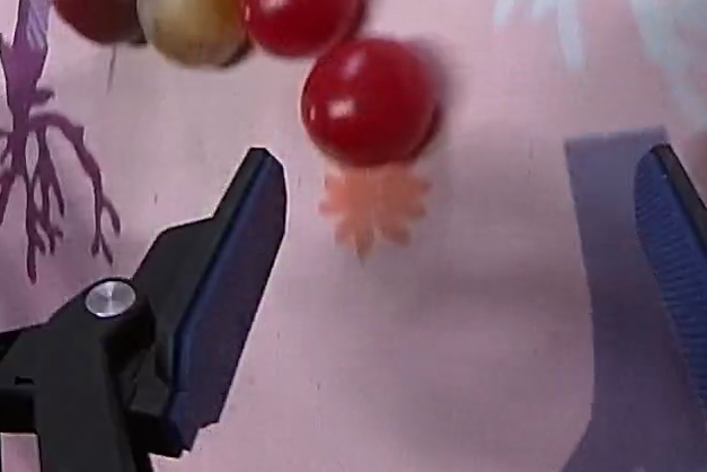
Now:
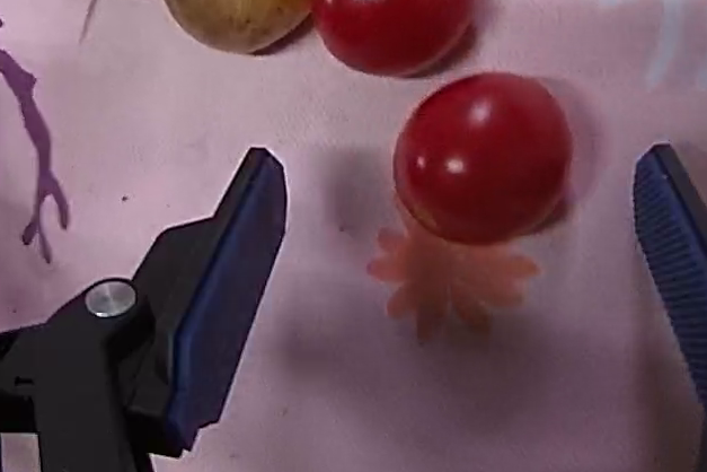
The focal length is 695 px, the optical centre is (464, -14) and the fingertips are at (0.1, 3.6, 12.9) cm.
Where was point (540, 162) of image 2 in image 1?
[408, 95]
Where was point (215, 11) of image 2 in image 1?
[178, 41]
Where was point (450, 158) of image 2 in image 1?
[335, 103]
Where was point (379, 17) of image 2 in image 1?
[287, 17]
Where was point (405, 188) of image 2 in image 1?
[311, 133]
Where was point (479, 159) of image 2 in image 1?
[359, 100]
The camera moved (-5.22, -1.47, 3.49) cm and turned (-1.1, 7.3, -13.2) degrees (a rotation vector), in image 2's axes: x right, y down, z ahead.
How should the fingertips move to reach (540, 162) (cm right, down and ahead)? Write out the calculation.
Match in image 1: (408, 95)
Lens distortion: small
Corrected for the turn = (408, 95) rotated by (1.1, -7.3, 13.2) degrees = (296, 57)
Shift in x = 296 - 540 = -244 px
Pixels from centre = 296 - 464 = -168 px
Depth = (focal length × move right - pixels from centre × move ahead) / shift = (695 × (-5.22) - (-168) × 3.49) / (-244) = (-3627.9 - (-586.32)) / (-244) = -3041.58 / (-244) = 12.5 cm
Right of the camera = (x - centre x) × depth / focal length = (540 - 464) × 12.5 / 695 = 1.4 cm
Down from the camera = (y - centre y) × depth / focal length = (162 - (-14)) × 12.5 / 695 = 3.2 cm
From the fingertips = (right, down, depth) - fingertips = (1.4, 3.2, 12.5) - (0.1, 3.6, 12.9) = (1.3, -0.4, -0.4) cm
Between the fingers? yes
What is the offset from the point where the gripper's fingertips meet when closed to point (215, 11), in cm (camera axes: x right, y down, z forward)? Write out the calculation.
Match in image 1: (178, 41)
Lens distortion: too large to triangulate
Depth by eye ≈ 13.5 cm
Right of the camera ≈ -5.1 cm
Down from the camera ≈ 0.5 cm
From the fingertips = (right, down, depth) - fingertips = (-5.1, 0.5, 13.5) - (0.1, 3.6, 12.9) = (-5.2, -3.1, 0.6) cm
Between the fingers? no
